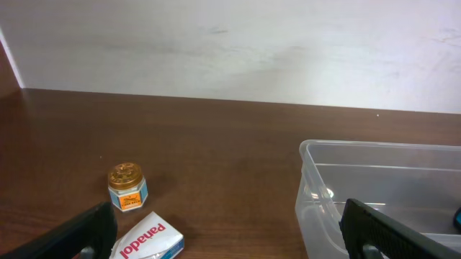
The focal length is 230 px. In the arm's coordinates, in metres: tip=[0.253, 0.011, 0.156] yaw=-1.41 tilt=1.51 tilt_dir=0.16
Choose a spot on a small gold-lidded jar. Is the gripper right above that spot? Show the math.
Small gold-lidded jar: pixel (128, 193)
Where the gripper would land: below the image
Gap right in the image ≈ -0.113 m
Gap up in the image ≈ 0.135 m
Image right, in the arm's axes = (cos(yaw), sin(yaw)) = (cos(-1.41), sin(-1.41)) = (0.160, -0.987)
Image up, in the arm's axes = (-sin(yaw), cos(yaw)) = (0.987, 0.160)
Move = gap right × image right + gap up × image up = -0.113 × (0.160, -0.987) + 0.135 × (0.987, 0.160) = (0.115, 0.133) m
Target = tip + move = (0.253, 0.011) + (0.115, 0.133) = (0.368, 0.144) m
Distance to move = √(0.115² + 0.133²) = 0.176 m
Lined up (within 0.02 m)? 0.176 ≥ 0.02, so no
